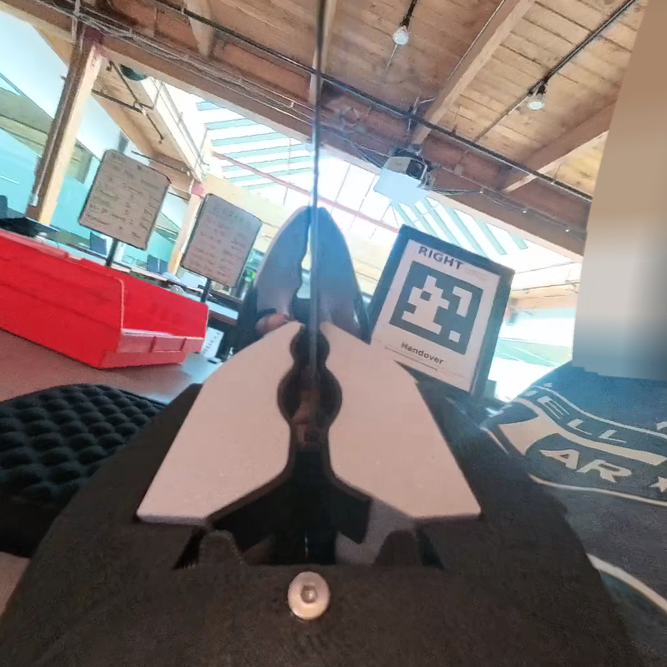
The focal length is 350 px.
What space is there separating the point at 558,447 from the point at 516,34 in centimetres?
374.0

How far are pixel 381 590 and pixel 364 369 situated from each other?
58 mm

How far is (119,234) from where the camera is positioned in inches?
55.17

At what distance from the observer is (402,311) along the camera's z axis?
2.223ft

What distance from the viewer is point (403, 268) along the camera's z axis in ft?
2.340

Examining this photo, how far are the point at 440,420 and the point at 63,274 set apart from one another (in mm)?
433

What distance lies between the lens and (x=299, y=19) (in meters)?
3.442

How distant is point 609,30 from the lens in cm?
266.6

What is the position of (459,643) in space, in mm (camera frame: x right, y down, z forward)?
(16, 39, 44)

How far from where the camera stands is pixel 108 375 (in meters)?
0.371

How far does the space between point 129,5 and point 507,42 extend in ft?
12.739

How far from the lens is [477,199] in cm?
450.9

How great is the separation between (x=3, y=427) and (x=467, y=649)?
0.231 m

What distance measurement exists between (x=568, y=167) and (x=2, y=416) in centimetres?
497.1

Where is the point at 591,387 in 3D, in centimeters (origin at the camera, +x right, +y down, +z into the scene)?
(18.2, 3.9, 26.0)

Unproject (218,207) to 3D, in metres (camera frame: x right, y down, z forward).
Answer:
(-0.484, -0.519, 1.478)

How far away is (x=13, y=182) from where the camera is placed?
474.6 cm

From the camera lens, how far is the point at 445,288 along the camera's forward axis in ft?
2.334
